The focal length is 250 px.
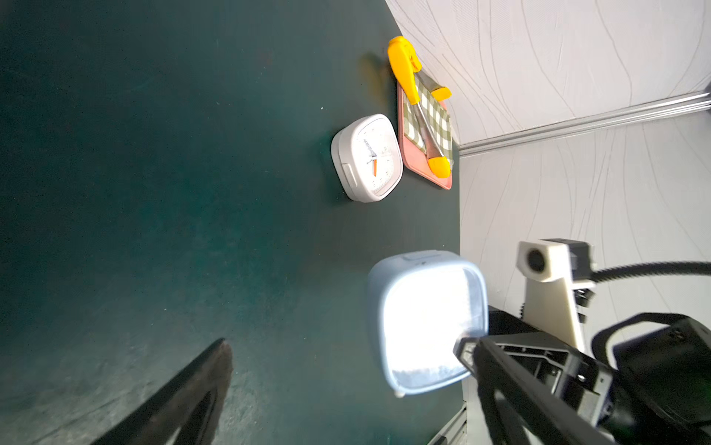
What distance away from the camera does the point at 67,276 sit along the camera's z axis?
0.120 metres

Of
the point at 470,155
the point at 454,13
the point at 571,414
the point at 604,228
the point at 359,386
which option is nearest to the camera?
the point at 571,414

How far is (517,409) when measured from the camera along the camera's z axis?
0.235 ft

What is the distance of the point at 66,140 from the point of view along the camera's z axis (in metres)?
0.122

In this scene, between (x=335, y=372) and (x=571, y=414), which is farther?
(x=335, y=372)

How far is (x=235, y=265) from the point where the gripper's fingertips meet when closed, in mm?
128

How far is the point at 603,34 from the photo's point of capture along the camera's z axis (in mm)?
488

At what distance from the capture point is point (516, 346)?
17.7 centimetres

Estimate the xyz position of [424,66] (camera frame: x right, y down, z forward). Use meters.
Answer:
(0.168, -0.326, 0.582)

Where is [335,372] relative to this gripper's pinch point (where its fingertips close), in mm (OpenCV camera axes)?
(-19, 108, 174)

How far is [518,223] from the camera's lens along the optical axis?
2.421ft

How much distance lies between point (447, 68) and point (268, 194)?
22.11 inches

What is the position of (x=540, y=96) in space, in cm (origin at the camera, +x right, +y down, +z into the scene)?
(48.1, -28.6, 63.4)

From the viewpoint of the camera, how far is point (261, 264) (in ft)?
0.669

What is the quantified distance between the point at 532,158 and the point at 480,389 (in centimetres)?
86.9

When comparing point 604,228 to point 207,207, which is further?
point 604,228

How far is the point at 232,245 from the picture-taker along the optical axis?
18.6cm

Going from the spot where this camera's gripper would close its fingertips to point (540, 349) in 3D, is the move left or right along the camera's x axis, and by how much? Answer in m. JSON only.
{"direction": "right", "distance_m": 0.135}

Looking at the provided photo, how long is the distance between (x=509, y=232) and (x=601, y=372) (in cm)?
64.3

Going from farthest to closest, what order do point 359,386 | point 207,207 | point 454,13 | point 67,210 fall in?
point 454,13
point 359,386
point 207,207
point 67,210

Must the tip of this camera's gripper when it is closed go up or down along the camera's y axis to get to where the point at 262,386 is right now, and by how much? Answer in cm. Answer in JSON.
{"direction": "down", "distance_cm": 7.8}

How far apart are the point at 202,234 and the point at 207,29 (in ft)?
0.455

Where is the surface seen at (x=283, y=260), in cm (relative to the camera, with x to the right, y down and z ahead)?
(-6.2, 3.7, 22.2)

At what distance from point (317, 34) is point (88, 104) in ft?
0.727

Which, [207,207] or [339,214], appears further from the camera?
[339,214]

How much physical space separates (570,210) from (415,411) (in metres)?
0.640

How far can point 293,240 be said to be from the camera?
231 mm
